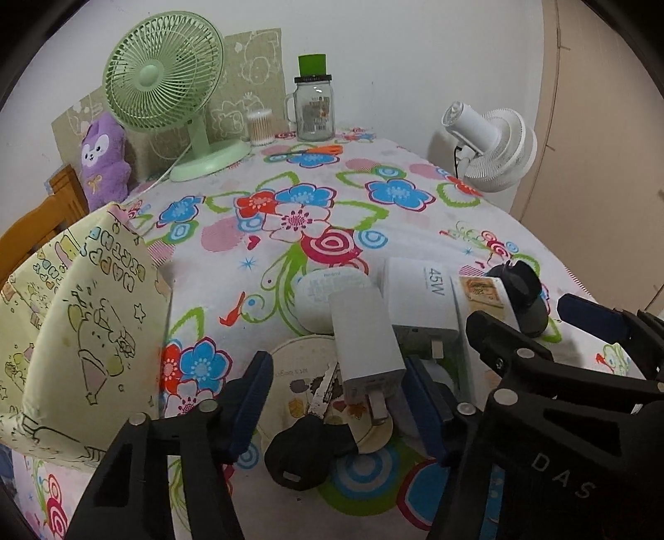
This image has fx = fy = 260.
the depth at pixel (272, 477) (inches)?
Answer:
3.6 in.
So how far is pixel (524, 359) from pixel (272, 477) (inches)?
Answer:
4.5 in.
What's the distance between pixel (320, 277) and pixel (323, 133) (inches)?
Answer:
15.6 in.
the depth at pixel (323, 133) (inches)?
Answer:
16.9 in.
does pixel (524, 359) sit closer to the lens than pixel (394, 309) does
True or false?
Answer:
True.
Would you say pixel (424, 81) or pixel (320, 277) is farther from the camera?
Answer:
Pixel (424, 81).
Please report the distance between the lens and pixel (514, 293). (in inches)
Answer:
6.3 in.
